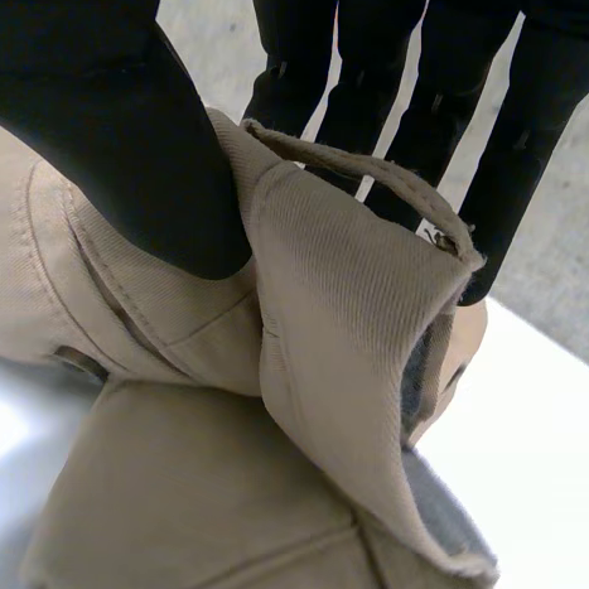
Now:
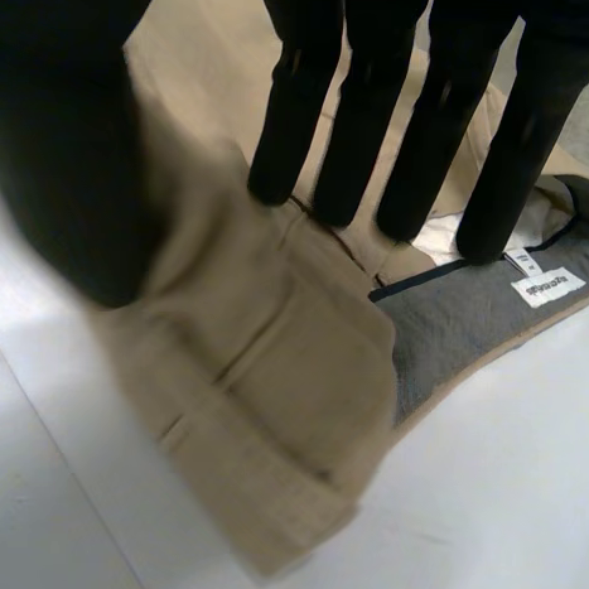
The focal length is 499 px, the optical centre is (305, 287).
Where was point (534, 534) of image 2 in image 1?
out of view
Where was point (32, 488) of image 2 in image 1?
out of view
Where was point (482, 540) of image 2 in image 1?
out of view
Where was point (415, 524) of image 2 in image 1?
out of view
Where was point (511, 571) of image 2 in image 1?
out of view
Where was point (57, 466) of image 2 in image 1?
out of view
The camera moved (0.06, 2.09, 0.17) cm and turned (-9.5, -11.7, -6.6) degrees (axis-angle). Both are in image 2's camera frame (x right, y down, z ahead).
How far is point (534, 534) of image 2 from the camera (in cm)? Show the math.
Match in image 1: out of view, so can't triangulate
Estimated depth ~ 23.0 cm
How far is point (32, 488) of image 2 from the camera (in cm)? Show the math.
Match in image 1: out of view, so can't triangulate
Estimated depth ~ 17.0 cm
